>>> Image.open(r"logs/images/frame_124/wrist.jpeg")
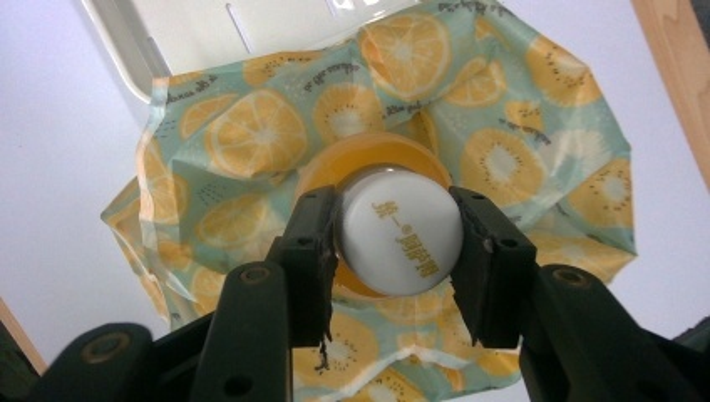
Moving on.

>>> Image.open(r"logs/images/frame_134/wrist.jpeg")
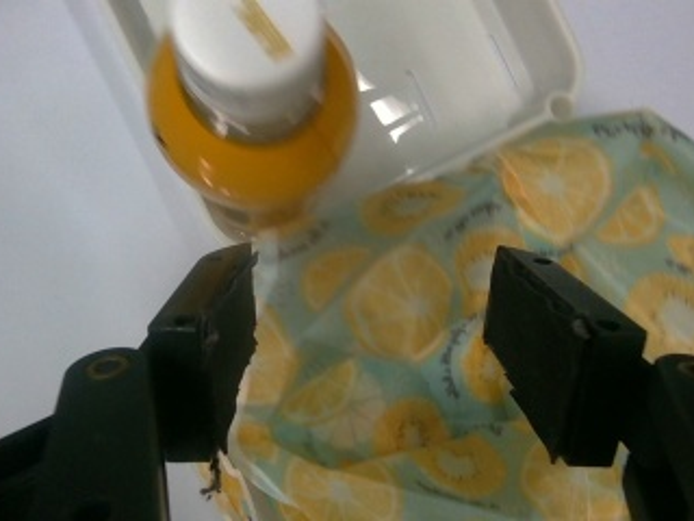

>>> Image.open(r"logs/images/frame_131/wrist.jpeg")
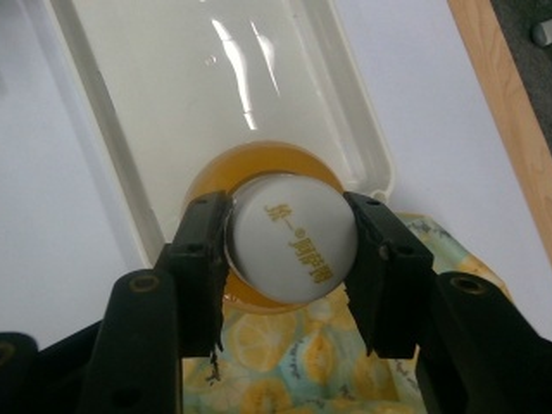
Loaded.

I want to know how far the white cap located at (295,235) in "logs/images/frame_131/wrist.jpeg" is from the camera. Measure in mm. 94 mm from the camera.
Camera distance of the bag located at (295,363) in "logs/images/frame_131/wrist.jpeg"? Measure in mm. The camera is 312 mm from the bag located at (295,363) in "logs/images/frame_131/wrist.jpeg".
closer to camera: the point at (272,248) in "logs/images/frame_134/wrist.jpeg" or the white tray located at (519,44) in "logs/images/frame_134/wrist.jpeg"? The point at (272,248) in "logs/images/frame_134/wrist.jpeg" is in front.
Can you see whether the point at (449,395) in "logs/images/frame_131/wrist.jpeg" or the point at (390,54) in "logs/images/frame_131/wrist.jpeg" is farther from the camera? It's the point at (390,54) in "logs/images/frame_131/wrist.jpeg".
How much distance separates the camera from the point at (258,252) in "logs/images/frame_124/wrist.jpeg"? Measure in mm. About 244 mm from the camera.
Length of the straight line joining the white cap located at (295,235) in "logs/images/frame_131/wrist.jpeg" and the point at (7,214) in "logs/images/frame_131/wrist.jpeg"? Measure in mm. 261 mm or so.
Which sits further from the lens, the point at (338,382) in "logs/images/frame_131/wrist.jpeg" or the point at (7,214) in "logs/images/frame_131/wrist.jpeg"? The point at (338,382) in "logs/images/frame_131/wrist.jpeg" sits farther back.
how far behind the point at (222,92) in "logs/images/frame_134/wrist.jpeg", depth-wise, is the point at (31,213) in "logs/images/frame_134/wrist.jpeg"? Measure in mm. Around 142 mm, I think.
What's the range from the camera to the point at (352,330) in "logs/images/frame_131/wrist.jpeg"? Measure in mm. Estimated at 309 mm.
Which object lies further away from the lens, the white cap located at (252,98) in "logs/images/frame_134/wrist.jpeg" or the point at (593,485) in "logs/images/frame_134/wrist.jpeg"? The more distant is the point at (593,485) in "logs/images/frame_134/wrist.jpeg".
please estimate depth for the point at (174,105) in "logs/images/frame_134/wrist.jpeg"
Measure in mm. 110 mm from the camera.
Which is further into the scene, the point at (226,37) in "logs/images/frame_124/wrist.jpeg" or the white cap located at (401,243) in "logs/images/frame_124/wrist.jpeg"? That would be the point at (226,37) in "logs/images/frame_124/wrist.jpeg".
